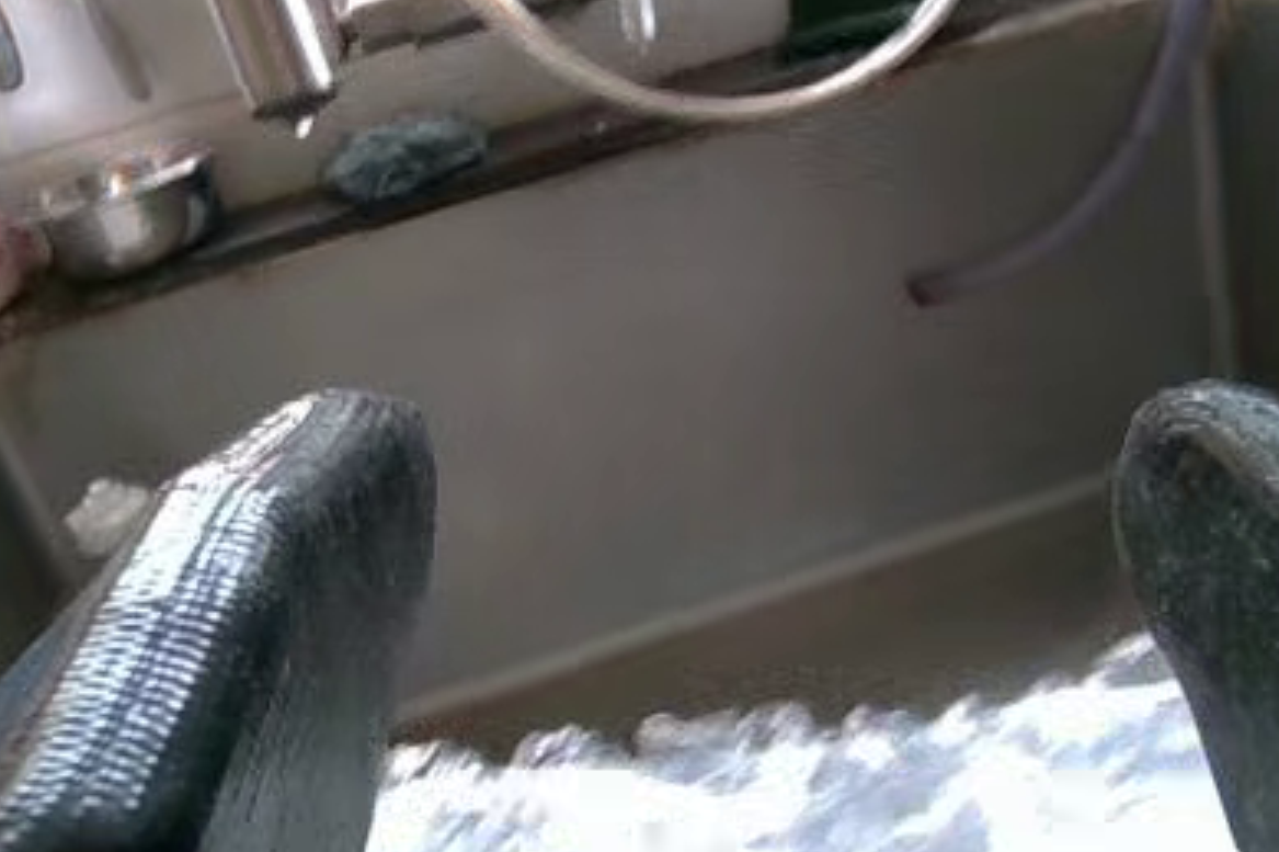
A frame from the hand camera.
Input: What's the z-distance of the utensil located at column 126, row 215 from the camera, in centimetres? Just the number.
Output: 51.0
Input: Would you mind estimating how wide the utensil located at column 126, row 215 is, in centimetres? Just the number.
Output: 6.6
